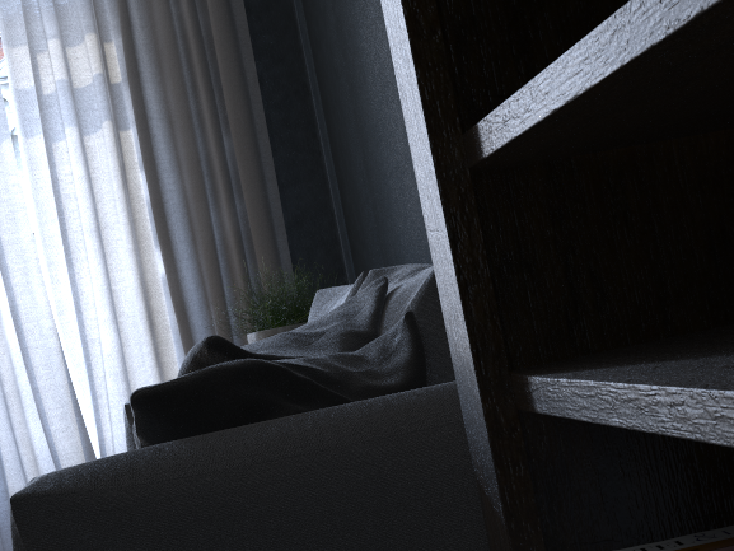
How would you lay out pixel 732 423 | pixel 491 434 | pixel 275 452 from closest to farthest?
pixel 732 423
pixel 491 434
pixel 275 452

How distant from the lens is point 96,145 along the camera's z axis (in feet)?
14.2

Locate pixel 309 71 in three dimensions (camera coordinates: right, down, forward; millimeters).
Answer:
(-237, -842, 4656)

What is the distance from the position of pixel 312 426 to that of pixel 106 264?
127 inches

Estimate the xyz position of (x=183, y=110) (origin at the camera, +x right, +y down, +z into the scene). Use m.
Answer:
(-0.71, -0.64, 4.38)

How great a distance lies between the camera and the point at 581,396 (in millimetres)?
870

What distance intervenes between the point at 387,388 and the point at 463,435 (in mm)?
286

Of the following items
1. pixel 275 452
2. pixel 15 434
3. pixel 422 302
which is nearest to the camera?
pixel 275 452

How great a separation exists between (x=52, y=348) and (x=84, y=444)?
0.38 m

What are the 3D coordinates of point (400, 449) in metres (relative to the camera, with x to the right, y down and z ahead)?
(0.04, 0.19, 1.20)

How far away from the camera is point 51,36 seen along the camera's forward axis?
4371mm

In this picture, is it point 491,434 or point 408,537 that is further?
point 408,537

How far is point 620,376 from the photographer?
839 mm

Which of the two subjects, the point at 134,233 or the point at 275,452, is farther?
the point at 134,233

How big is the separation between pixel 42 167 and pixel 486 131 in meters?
3.61

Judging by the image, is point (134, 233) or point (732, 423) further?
point (134, 233)

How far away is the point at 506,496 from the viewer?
105cm

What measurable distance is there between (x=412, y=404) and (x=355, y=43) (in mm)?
2472

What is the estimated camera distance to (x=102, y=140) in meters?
4.35

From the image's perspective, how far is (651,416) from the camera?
74 cm

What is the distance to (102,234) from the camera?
14.1 feet

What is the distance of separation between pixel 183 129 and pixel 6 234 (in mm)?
774

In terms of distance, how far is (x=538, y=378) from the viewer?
3.19ft
